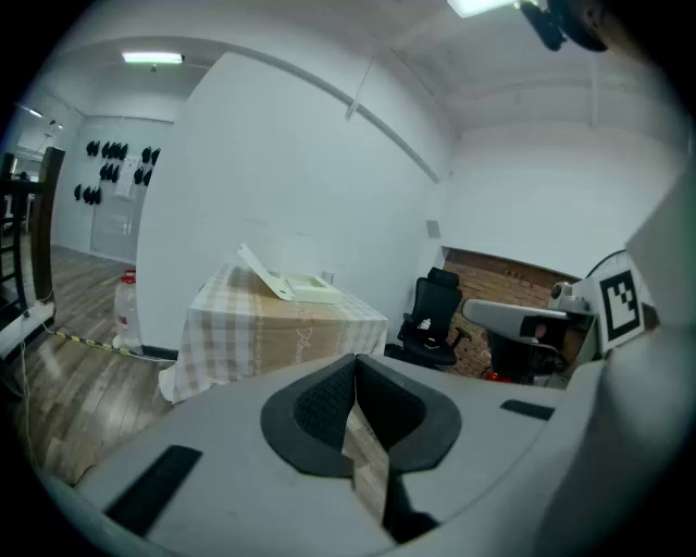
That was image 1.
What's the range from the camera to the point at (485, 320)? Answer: 14 cm
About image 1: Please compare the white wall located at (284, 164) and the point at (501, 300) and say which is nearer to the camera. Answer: The white wall located at (284, 164)
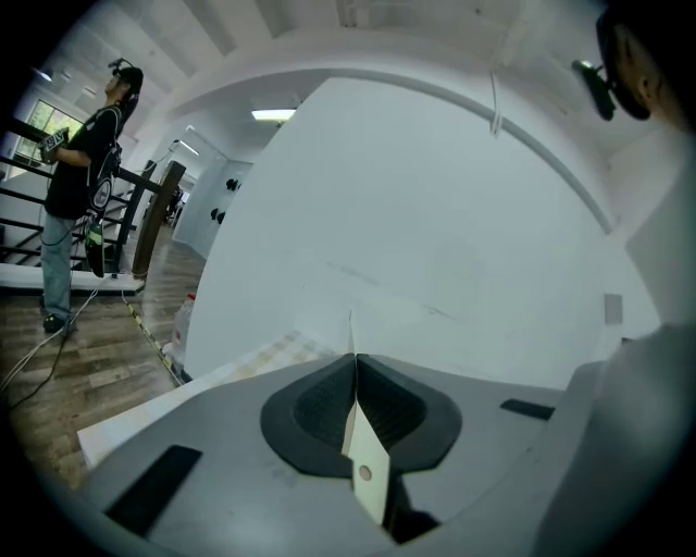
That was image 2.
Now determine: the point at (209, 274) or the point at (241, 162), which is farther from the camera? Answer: The point at (241, 162)
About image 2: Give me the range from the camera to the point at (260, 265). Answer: 61 cm
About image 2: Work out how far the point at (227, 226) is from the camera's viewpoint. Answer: 64 cm
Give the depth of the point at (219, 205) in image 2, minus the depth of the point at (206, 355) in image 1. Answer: 252 cm
